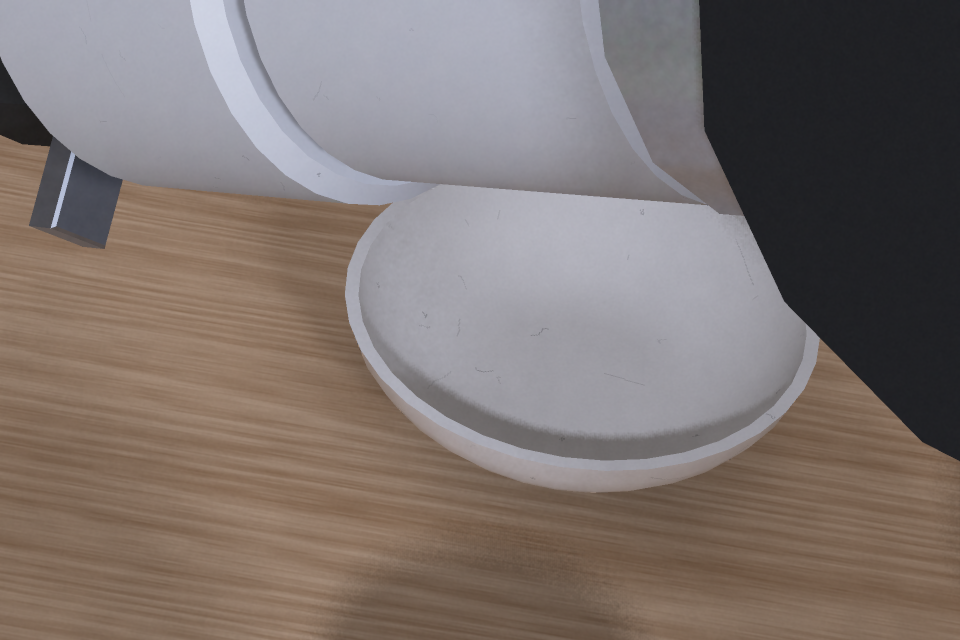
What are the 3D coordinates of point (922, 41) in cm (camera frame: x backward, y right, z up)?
(-23.3, 4.3, 2.7)

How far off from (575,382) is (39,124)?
0.663ft

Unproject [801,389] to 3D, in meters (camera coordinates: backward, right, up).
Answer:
(-0.521, 0.069, -0.015)

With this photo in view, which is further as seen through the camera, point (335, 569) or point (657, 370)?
point (657, 370)

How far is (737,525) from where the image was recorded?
527mm

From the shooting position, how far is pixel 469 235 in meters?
0.570

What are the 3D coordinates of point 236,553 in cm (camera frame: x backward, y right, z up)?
(-50.8, -5.1, -4.9)

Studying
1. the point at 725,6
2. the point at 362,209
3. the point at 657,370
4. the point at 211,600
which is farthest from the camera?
the point at 362,209

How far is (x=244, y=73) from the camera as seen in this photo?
321mm

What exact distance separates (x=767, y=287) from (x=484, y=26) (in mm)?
274

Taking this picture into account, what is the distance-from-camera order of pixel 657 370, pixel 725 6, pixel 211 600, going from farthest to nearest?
pixel 657 370, pixel 211 600, pixel 725 6

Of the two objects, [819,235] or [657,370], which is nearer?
[819,235]

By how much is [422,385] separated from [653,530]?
0.202 feet

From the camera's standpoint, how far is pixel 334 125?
1.053 ft

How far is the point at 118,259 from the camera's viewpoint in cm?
57.5

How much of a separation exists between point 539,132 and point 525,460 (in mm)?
206

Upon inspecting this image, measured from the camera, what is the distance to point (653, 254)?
57.4cm

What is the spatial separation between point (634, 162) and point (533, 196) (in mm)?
281

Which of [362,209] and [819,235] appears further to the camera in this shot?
[362,209]

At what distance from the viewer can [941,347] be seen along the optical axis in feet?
0.827

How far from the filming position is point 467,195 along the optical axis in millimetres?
568

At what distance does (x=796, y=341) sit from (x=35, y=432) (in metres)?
0.169

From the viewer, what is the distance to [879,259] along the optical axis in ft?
0.822
